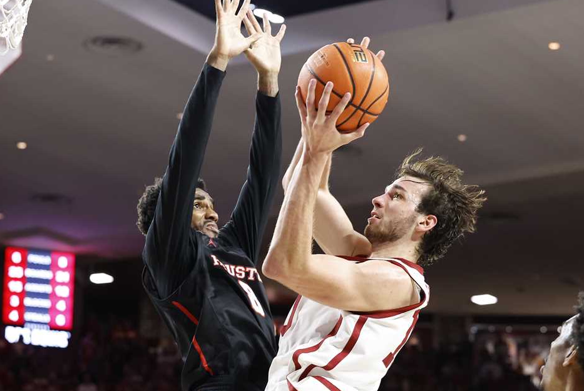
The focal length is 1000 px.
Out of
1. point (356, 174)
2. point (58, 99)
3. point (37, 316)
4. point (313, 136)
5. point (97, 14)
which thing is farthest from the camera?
point (37, 316)

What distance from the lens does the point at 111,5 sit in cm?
834

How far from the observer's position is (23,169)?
42.2 feet

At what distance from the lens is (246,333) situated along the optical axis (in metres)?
3.28

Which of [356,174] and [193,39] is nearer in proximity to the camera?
[193,39]

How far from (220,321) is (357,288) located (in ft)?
2.33

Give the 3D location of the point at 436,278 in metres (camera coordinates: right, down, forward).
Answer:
(2.74, 1.58, 18.82)

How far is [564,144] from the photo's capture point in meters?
11.0

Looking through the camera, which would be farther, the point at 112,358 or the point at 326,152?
the point at 112,358

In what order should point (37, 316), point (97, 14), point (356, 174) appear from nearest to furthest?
point (97, 14)
point (356, 174)
point (37, 316)

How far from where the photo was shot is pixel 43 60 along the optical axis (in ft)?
30.9

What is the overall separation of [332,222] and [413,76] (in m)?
6.34

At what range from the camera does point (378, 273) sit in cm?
276

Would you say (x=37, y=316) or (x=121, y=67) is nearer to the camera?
(x=121, y=67)

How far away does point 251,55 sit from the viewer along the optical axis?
3.30 meters

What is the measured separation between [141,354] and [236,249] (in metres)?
14.6

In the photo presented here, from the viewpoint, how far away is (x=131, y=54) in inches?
366

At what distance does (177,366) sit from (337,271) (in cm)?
1536

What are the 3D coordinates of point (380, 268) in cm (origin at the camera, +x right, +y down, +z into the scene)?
(25, 20, 277)

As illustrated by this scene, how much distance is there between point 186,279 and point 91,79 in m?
6.91

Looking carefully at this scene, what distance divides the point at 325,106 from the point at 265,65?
0.77 m

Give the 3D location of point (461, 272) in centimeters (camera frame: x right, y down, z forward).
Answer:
(310, 141, 1814)

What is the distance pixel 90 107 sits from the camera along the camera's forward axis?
1060 centimetres
